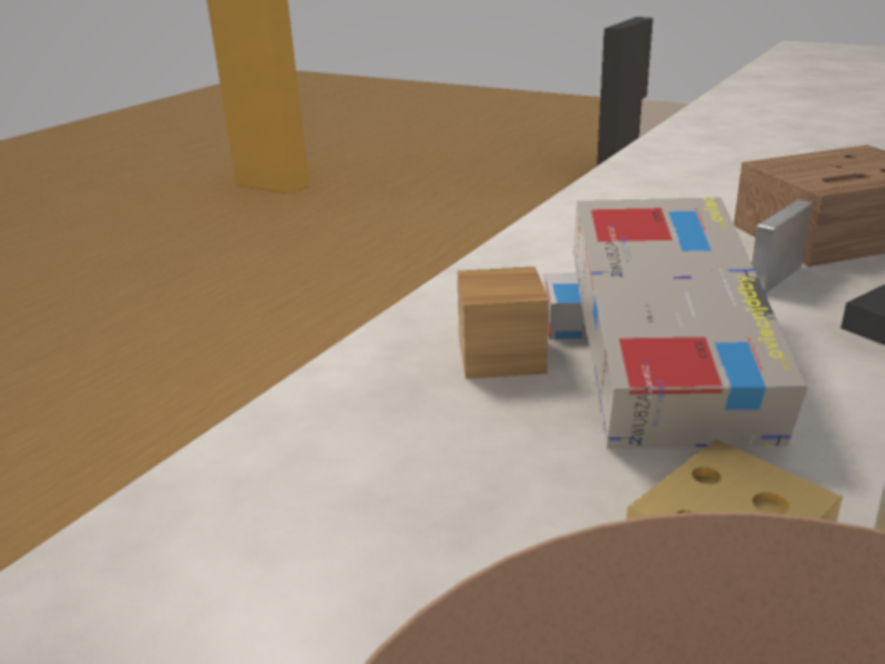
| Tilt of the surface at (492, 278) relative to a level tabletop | 0 deg |
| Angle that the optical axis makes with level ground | 28 deg |
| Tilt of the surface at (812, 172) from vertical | 90 deg |
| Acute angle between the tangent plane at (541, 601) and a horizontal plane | 57 deg |
